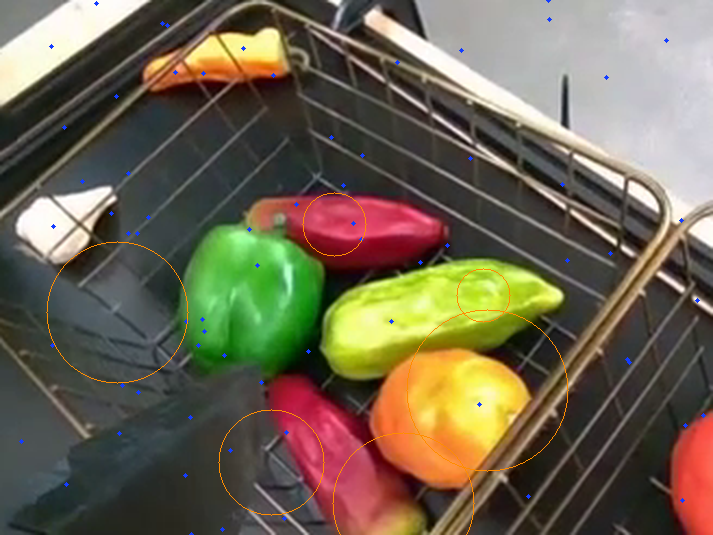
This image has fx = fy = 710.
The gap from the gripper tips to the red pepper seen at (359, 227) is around 32.5 centimeters.
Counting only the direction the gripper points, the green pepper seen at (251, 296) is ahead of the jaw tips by 24.7 centimeters.
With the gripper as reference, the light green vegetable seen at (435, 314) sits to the left.
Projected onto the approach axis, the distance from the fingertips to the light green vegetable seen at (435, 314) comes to 23.6 centimeters.
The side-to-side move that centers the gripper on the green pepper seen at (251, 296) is 11.5 centimeters left.
